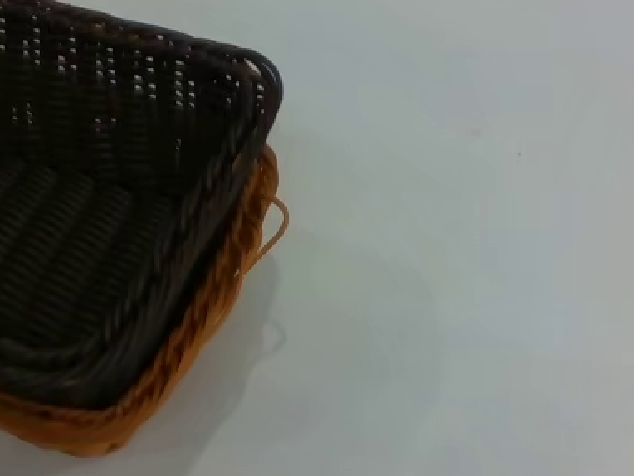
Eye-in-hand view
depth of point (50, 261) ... 54.9 centimeters.
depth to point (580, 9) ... 71.2 centimeters.
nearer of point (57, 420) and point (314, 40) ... Point (57, 420).
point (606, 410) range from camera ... 53.0 centimeters.
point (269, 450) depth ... 50.1 centimeters.
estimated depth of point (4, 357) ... 39.5 centimeters.
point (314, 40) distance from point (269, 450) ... 29.7 centimeters.
